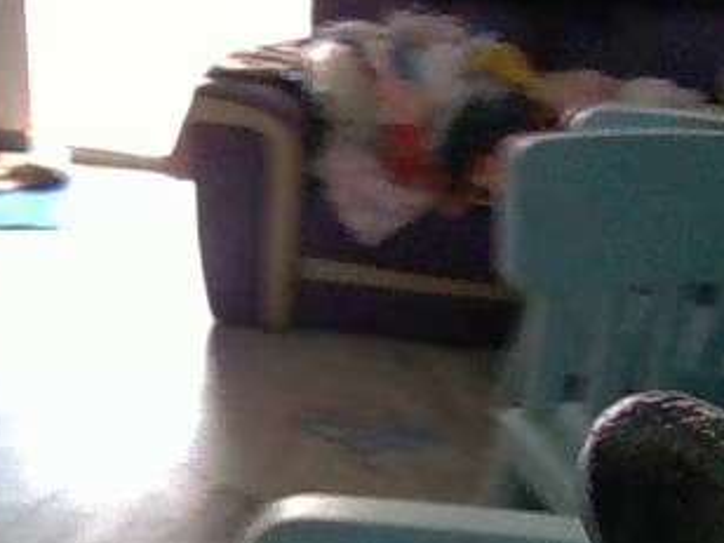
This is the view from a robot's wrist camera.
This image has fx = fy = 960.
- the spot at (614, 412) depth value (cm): 10.9
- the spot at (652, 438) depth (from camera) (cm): 9.8
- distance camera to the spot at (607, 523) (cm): 10.5
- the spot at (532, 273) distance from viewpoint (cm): 119.3
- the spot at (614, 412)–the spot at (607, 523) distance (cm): 1.2
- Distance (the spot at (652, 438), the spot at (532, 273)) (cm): 110.9
